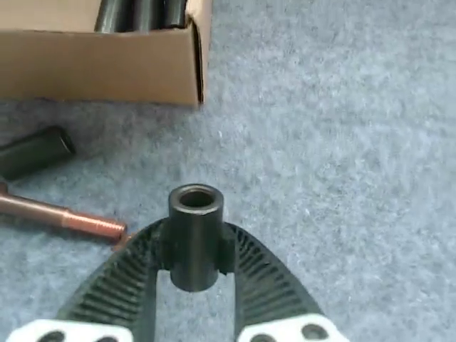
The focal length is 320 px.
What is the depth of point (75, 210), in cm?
17.2
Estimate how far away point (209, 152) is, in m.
0.183
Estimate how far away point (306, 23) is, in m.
0.209
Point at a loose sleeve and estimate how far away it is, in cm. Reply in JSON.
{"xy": [31, 151], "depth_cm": 16.3}
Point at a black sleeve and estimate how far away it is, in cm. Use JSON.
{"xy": [195, 214], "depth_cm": 10.1}
